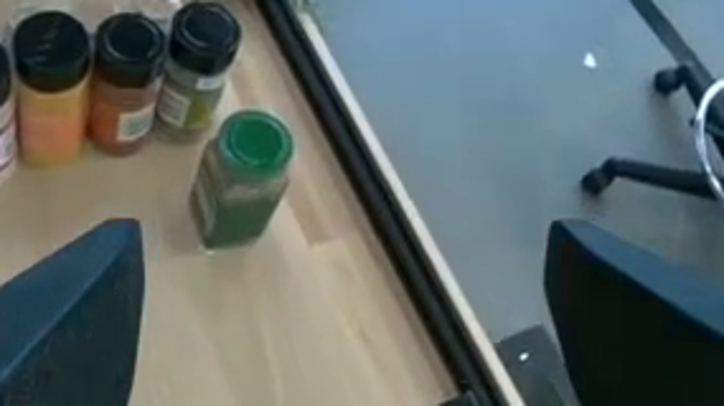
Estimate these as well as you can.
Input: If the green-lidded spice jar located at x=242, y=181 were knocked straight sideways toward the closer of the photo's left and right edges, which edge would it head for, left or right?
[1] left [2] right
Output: 1
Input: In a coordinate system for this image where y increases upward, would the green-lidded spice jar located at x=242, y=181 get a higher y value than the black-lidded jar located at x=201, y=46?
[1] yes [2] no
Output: 2
